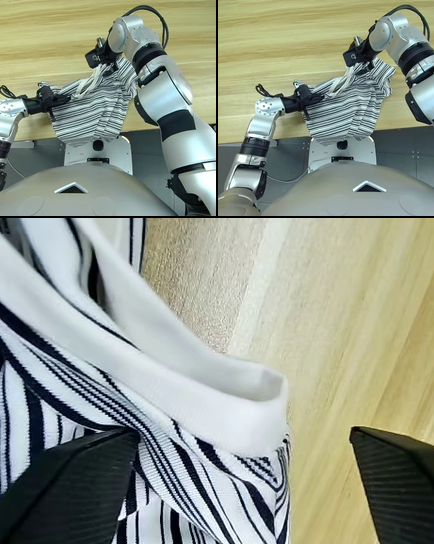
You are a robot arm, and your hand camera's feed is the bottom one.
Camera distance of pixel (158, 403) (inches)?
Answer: ~3.6 inches
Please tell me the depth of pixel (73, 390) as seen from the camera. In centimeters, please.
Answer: ~9.6 centimeters
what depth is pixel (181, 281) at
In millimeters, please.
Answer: ~114 millimeters
